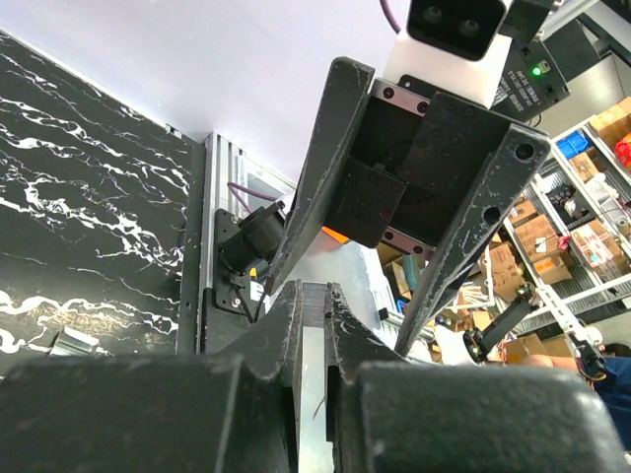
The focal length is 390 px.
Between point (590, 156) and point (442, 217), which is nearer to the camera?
point (442, 217)

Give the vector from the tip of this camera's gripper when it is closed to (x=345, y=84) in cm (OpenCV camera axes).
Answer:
(1.6, -9.6, 4.0)

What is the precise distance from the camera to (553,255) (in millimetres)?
3134

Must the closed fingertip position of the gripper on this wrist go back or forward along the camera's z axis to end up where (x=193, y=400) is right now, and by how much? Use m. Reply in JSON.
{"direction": "back", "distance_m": 0.109}

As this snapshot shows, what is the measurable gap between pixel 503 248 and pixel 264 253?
322.6 centimetres

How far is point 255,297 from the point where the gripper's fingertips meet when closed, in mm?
532

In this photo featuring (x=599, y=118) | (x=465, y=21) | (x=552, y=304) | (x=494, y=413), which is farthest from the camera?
(x=599, y=118)

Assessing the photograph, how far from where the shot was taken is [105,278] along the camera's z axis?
0.48m

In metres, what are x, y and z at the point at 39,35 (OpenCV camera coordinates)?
(-0.427, -0.315, 0.587)

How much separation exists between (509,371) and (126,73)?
2.627ft

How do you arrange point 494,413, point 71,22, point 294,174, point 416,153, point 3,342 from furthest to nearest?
point 294,174 > point 71,22 > point 3,342 > point 416,153 > point 494,413

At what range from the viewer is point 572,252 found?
10.143ft

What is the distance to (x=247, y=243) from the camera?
1.994 ft

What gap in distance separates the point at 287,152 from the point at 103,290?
55.0cm

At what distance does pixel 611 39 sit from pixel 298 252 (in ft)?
15.30

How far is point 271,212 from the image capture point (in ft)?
1.83

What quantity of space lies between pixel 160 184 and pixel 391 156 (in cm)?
51.4

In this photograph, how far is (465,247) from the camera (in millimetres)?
180

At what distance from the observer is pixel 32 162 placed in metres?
0.48

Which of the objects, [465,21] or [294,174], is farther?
[294,174]

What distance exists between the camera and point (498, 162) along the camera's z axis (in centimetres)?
17.8

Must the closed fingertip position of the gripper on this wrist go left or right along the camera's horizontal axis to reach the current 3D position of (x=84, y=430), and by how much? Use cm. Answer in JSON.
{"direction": "left", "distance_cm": 1.7}

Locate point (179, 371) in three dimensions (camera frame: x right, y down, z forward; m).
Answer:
(-0.014, 0.013, 0.038)

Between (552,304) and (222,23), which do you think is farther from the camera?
(552,304)

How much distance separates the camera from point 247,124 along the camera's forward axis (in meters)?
0.82

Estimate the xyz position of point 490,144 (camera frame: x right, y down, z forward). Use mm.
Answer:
(87, -48, 192)

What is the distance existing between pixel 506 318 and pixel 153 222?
1121 millimetres
